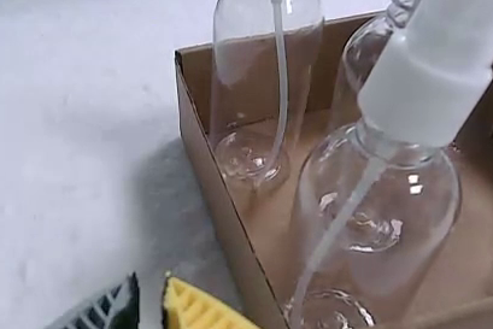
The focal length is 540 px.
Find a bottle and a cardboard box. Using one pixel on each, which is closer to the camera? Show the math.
Bottle: pixel (268, 18), depth: about 20.7 cm
Cardboard box: pixel (463, 324), depth: about 17.4 cm
Comparison: 17.4 < 20.7
Closer: cardboard box
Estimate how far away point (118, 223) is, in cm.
26.7
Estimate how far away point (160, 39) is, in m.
0.369
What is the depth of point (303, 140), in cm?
29.7
